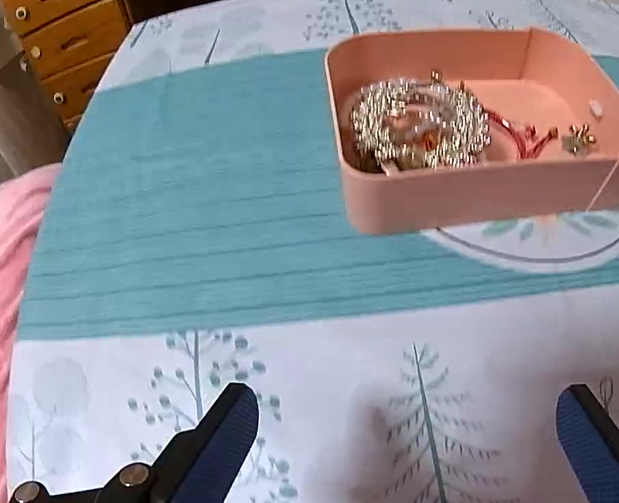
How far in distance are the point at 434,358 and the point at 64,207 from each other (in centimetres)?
26.5

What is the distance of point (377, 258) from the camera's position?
0.210 metres

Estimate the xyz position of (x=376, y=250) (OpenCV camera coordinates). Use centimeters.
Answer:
(3.4, 0.0, 21.2)

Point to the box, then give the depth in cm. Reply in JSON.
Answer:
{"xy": [474, 197], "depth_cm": 19.2}

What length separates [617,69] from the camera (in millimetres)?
281

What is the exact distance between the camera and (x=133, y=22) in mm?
876

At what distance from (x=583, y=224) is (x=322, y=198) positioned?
5.92 inches

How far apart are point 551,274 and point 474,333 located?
5.6 cm

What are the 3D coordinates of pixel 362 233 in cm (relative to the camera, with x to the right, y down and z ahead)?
(2.8, -0.9, 21.9)

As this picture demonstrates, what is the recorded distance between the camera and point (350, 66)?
25.6cm

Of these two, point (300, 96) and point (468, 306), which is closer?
point (468, 306)

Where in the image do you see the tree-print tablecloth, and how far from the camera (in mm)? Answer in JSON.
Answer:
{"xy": [337, 498], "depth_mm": 154}

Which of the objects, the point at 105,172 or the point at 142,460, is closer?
the point at 142,460

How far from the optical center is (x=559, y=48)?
234mm

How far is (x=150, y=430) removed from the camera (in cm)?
18.1

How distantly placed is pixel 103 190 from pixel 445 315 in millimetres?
236

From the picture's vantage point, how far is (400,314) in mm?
193

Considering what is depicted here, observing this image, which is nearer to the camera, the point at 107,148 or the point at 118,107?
the point at 107,148

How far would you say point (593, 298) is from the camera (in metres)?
0.180
